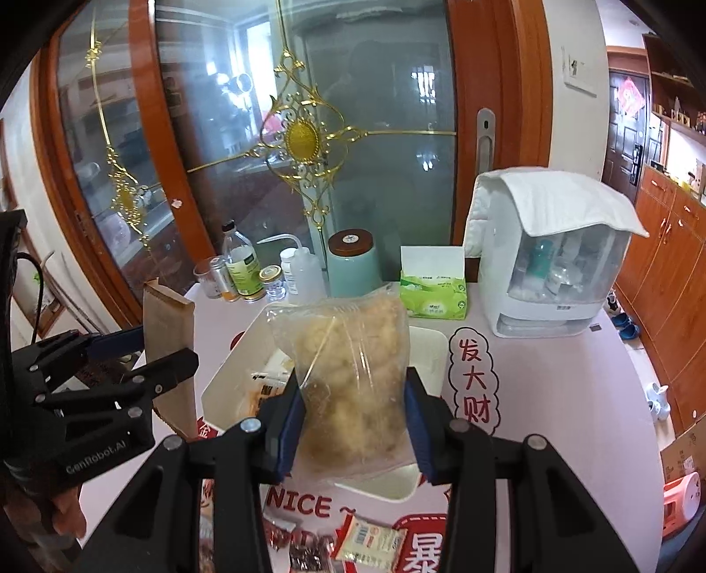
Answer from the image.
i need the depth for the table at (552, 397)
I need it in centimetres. 34.1 cm from the camera.
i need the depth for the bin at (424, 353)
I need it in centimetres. 40.9 cm from the camera.
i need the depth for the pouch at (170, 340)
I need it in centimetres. 14.1 cm from the camera.
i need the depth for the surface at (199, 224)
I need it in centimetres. 57.4 cm from the camera.
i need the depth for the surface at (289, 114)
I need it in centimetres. 40.6 cm from the camera.
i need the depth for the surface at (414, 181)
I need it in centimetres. 48.2 cm from the camera.
